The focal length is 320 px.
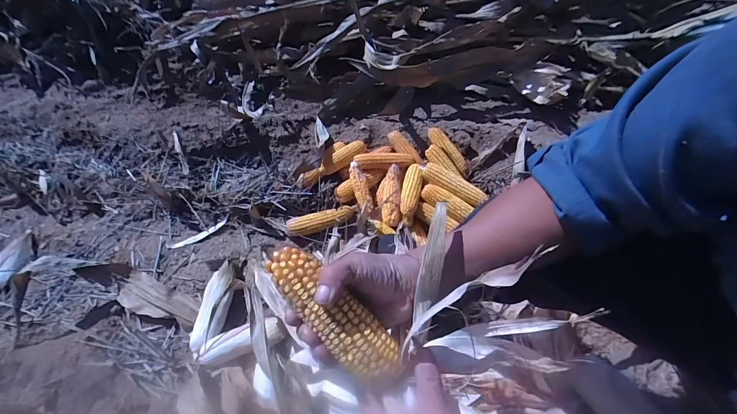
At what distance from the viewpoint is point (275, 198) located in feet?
2.95

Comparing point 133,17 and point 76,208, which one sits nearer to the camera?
point 76,208

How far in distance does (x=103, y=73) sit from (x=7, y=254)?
32.84 inches

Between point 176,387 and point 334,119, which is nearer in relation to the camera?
point 176,387

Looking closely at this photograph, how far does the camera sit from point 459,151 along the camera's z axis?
3.043ft

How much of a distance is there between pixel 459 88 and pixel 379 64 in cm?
42.7

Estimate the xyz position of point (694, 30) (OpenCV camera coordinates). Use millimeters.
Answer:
(891, -484, 871)

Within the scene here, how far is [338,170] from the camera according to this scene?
92.3 centimetres

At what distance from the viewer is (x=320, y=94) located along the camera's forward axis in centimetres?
107.1

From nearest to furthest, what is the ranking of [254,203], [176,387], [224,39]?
1. [176,387]
2. [254,203]
3. [224,39]

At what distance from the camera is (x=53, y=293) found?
0.82 meters

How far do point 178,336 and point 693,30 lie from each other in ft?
5.07

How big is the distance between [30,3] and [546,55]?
191.1 centimetres

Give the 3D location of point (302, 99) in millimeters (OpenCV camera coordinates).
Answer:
(-223, -366, 1081)

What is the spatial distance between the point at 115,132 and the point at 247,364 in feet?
3.11

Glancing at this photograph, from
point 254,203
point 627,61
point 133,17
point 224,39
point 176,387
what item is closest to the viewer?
point 176,387

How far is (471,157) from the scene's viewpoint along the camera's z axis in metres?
0.93

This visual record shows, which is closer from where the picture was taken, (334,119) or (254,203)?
(254,203)

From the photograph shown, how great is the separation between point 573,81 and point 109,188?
153.9 centimetres

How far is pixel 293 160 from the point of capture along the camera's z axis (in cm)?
103.4

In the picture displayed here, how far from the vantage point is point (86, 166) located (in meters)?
1.05

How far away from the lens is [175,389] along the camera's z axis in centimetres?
63.7

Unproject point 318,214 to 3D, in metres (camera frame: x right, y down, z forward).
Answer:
(-0.135, 0.021, 0.865)
